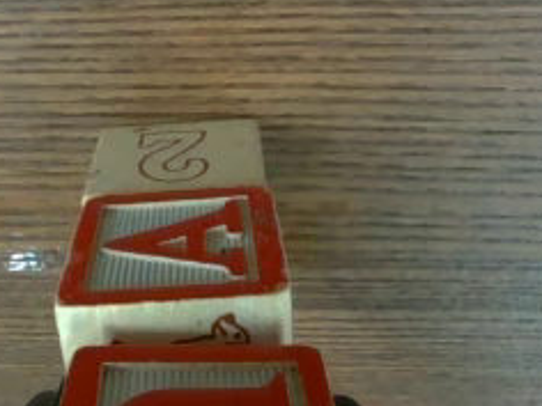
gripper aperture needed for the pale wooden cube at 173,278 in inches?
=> 1.2 in.
